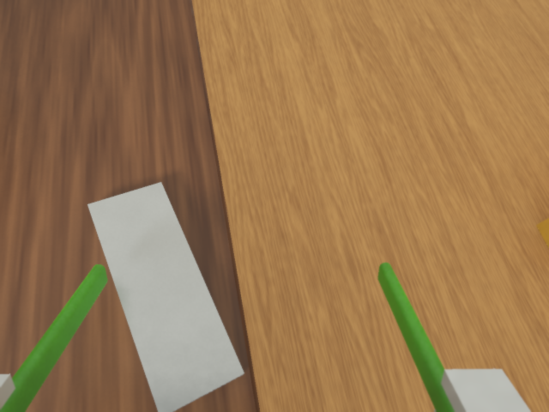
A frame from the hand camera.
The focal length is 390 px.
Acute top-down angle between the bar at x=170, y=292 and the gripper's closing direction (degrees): 63
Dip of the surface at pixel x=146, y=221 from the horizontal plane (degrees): 0
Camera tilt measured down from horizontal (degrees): 59
